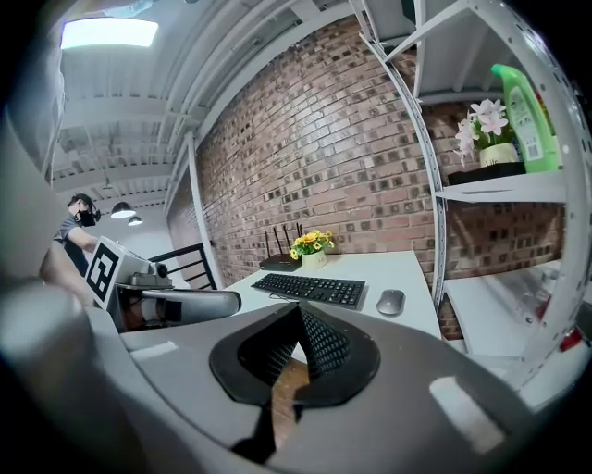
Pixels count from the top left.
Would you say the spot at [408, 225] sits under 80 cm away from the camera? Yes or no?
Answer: yes
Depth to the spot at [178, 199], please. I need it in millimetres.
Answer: 2687 mm
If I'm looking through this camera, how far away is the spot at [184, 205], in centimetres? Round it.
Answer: 237 cm
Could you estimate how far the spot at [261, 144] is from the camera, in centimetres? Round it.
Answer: 94 cm
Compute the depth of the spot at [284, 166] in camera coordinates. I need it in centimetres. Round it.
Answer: 87 cm
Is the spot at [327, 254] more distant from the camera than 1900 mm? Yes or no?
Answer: no
